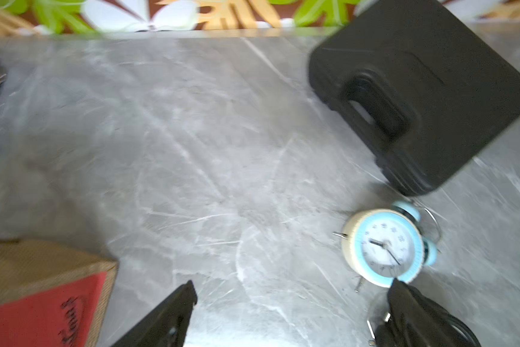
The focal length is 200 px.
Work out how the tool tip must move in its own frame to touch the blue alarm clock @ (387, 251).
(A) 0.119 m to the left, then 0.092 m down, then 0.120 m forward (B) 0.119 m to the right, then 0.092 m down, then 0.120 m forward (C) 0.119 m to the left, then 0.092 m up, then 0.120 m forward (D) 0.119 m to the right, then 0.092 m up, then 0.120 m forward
(B) 0.119 m to the right, then 0.092 m down, then 0.120 m forward
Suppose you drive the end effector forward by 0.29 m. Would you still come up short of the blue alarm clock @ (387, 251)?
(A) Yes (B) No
(B) No
